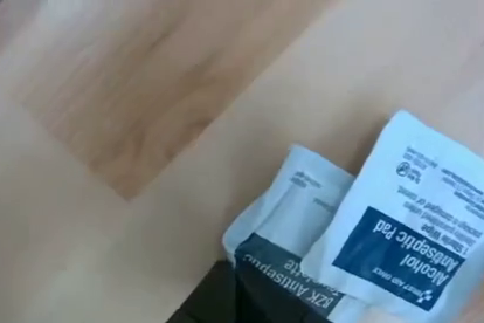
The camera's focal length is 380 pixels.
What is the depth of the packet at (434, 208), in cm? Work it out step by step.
True size ≈ 4.9 cm
Edge pixels: (375, 304), (470, 151)
Apparent size = √((470 - 375)² + (304 - 151)²) = 180 px
Distance from the camera = focal length × true size / apparent size = 380 × 4.9 / 180 = 10.3 cm
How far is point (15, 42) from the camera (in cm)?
7.8
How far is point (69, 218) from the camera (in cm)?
9.1
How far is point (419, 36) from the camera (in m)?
0.089
